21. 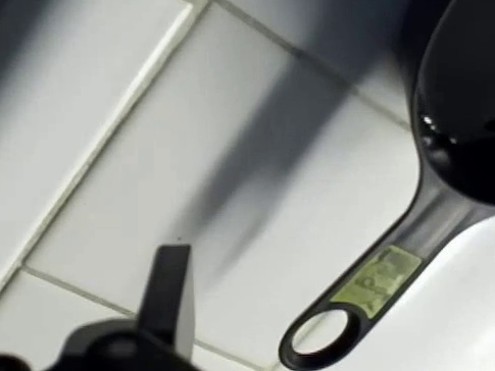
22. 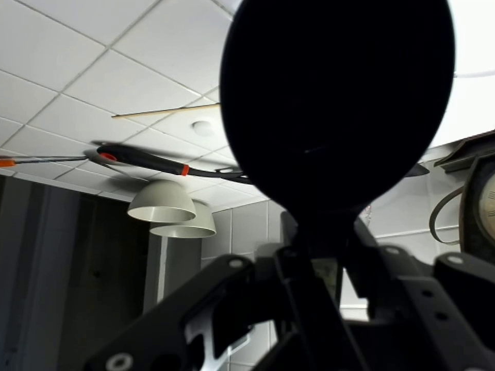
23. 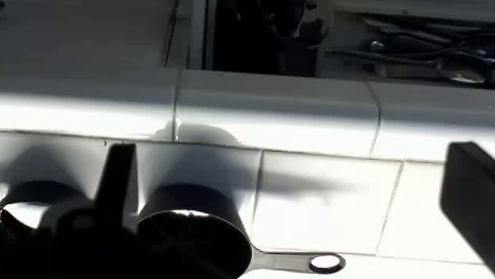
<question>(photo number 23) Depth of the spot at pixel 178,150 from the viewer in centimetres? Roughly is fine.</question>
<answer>Around 46 centimetres</answer>
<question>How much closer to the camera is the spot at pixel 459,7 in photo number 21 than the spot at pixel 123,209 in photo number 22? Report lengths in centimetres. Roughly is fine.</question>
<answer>279 centimetres</answer>
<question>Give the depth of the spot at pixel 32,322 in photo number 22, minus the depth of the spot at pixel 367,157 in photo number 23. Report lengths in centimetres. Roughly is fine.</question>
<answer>106 centimetres</answer>
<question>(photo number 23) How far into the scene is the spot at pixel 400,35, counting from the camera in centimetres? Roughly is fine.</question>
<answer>Around 59 centimetres</answer>
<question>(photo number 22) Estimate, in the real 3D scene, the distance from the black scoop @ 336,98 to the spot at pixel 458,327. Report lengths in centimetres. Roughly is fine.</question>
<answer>Around 10 centimetres</answer>
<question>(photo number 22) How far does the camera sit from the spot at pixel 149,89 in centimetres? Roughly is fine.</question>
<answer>Around 42 centimetres</answer>
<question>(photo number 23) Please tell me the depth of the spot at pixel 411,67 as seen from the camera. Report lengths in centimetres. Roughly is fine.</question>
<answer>Around 60 centimetres</answer>
